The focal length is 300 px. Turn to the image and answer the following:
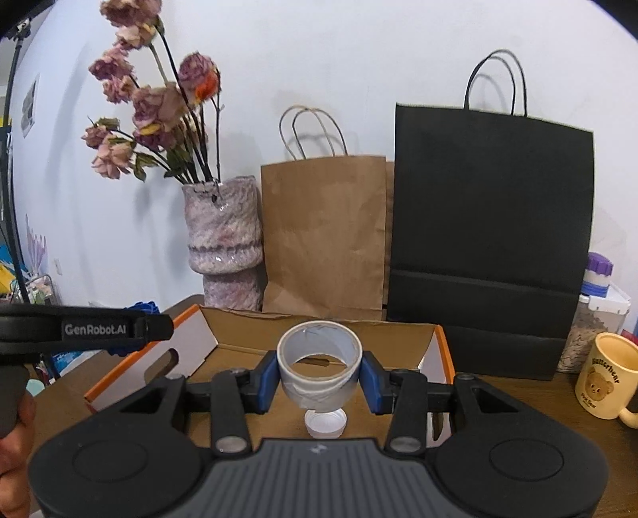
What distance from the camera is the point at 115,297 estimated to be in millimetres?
866

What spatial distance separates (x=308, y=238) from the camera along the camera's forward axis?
17.09 inches

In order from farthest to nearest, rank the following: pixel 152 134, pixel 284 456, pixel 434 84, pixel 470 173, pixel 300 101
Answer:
pixel 300 101, pixel 434 84, pixel 152 134, pixel 470 173, pixel 284 456

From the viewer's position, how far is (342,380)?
0.405ft

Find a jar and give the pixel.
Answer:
[590,319]

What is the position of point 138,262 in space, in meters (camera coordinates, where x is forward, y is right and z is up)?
(0.735, -0.520, 0.073)

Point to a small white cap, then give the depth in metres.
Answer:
(325, 424), 0.267 metres

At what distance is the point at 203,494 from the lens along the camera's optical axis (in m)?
0.04

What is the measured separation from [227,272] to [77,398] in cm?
31.1

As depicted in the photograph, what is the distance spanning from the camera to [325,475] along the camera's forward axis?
0.05 m

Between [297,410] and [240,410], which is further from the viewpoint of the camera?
[297,410]

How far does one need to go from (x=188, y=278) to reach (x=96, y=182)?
0.52 metres

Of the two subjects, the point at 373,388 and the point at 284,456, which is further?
the point at 373,388

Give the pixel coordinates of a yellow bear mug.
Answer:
(606,377)

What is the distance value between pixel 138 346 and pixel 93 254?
3.411ft

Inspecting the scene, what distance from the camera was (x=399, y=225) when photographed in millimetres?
333

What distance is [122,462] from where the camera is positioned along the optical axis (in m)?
0.04

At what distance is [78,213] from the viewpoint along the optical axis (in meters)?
0.82

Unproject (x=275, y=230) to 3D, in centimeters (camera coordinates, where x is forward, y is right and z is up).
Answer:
(46.8, -7.2, 9.3)

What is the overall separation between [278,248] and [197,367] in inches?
8.85
